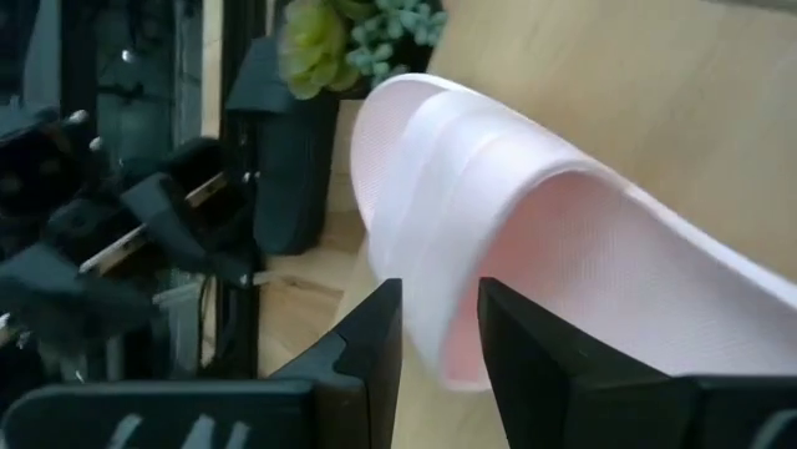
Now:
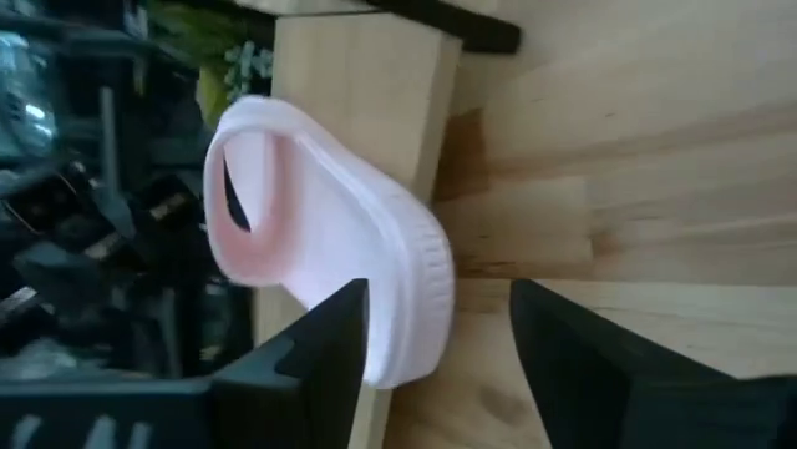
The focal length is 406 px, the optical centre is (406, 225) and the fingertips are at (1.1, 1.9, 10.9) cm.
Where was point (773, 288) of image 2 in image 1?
out of view
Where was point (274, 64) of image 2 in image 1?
[447, 32]
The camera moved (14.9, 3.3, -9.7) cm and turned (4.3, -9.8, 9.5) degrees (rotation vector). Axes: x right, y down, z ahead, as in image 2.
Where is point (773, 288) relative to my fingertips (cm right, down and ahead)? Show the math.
In image 1: out of view, so can't triangulate
Depth by eye ~ 12.0 cm
Right of the camera ~ 11.0 cm
Down from the camera ~ 1.9 cm
Offset = (right, down, depth) - fingertips = (11.0, 1.9, 12.0) - (1.1, 1.9, 10.9) = (9.9, 0.0, 1.1) cm
If I closed now, would that point be between the fingertips? no
